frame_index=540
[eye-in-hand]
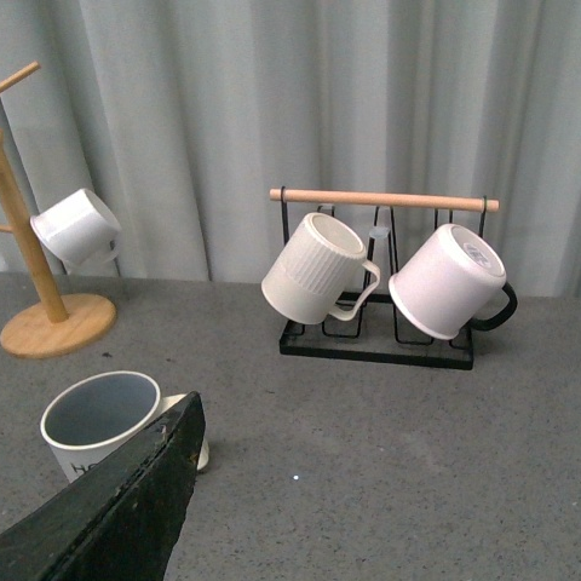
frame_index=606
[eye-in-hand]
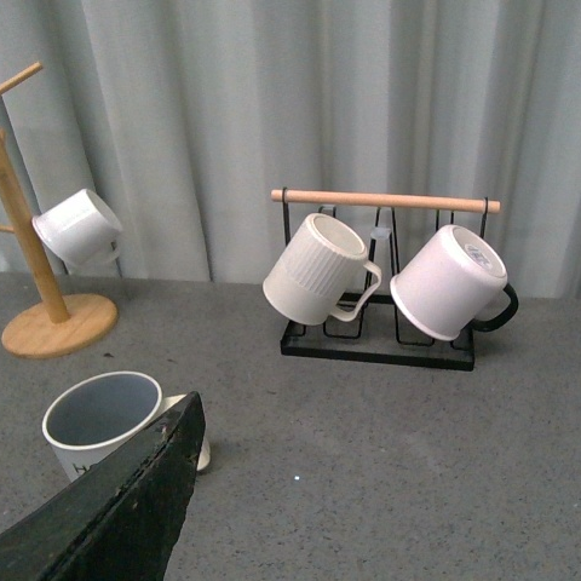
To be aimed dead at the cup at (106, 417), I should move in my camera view down.
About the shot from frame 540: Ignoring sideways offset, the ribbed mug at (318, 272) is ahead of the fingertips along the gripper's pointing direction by 35.9 centimetres.
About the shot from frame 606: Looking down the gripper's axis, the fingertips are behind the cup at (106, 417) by 21.2 centimetres.
